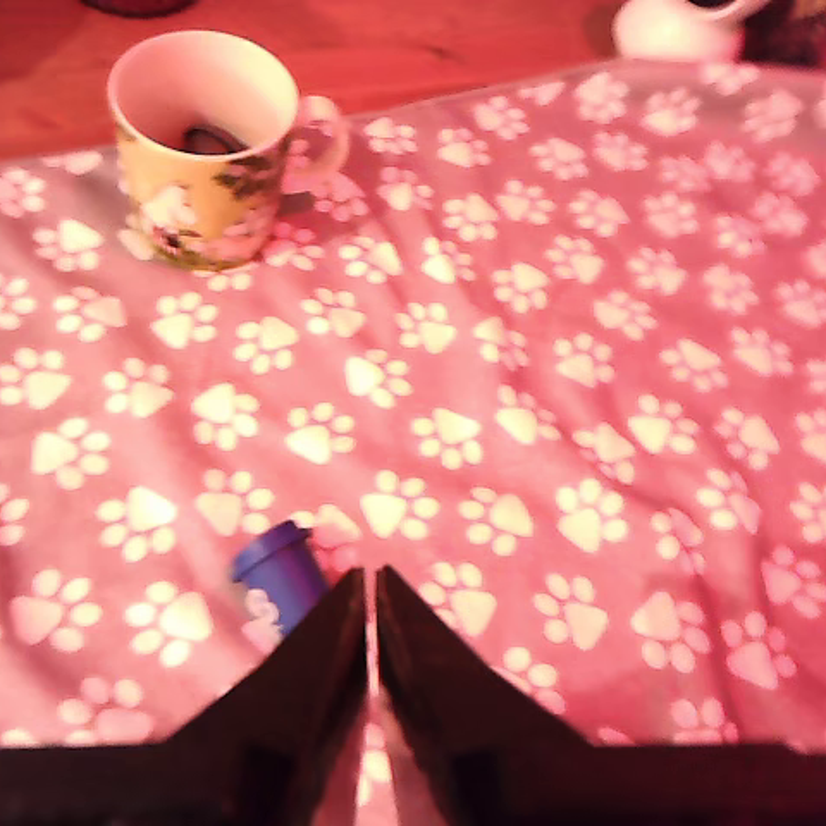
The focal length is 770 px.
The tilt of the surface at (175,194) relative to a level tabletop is 86 degrees.
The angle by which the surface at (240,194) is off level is 86 degrees.
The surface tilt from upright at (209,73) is 9 degrees.
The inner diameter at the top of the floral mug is 3.0 inches.
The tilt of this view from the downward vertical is 32 degrees.
